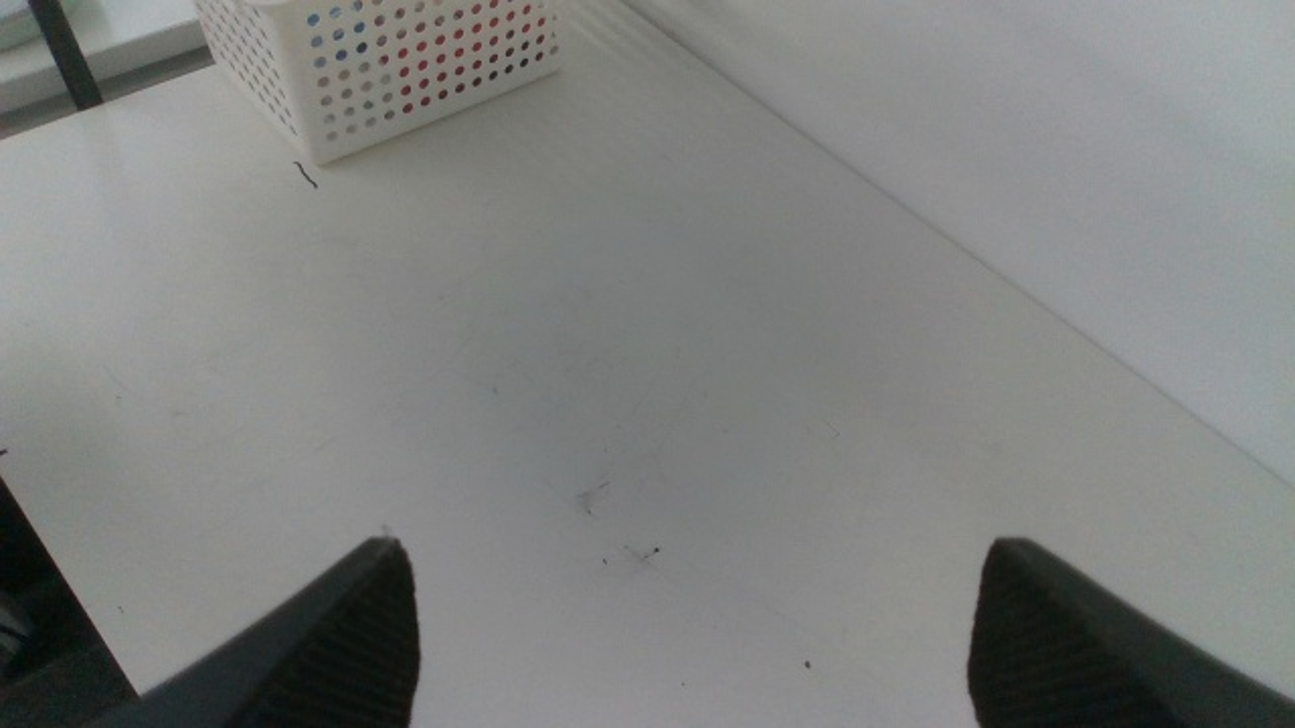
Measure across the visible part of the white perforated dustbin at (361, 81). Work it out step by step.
Actual span ≈ 22.0 cm
Edges: (235, 81), (527, 81)
Span in the image = 527 - 235 = 292 px
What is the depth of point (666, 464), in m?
0.557
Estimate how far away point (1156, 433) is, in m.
0.621
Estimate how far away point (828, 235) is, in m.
0.700
